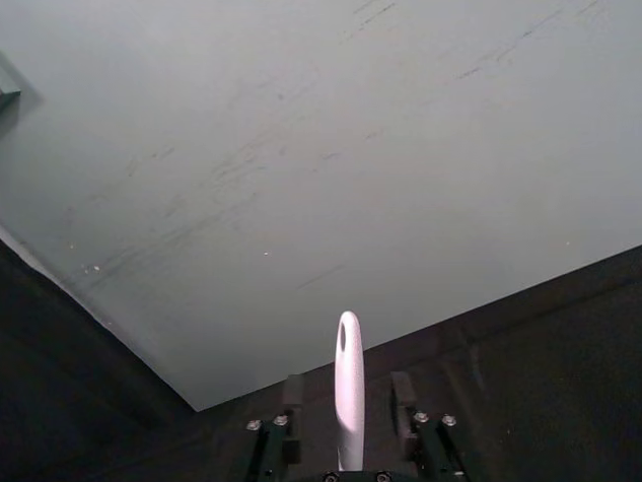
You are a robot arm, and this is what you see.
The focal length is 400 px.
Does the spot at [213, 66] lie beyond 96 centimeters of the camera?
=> Nope.
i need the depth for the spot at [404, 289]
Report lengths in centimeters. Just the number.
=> 73
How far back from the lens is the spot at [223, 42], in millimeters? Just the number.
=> 559
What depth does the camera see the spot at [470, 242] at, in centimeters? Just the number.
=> 67
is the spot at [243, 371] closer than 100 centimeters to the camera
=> Yep.
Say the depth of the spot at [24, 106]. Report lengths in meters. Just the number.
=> 0.63
